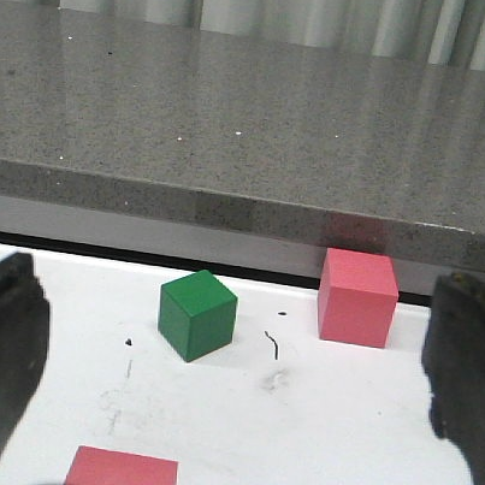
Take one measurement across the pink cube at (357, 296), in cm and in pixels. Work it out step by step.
Actual size ≈ 8.0 cm
Opposite edges: (350, 342), (364, 254)
Size in the image = √((364 - 350)² + (342 - 254)²) = 89 px
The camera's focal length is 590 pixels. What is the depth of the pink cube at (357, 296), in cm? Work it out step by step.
Distance from the camera = focal length × actual size / size in the image = 590 × 8.0 / 89 = 53.0 cm
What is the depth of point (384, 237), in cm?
56.7
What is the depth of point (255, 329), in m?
0.537
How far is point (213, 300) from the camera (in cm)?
48.8
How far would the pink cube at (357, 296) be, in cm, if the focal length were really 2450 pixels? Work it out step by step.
Distance from the camera = focal length × actual size / size in the image = 2450 × 8.0 / 89 = 220.2 cm
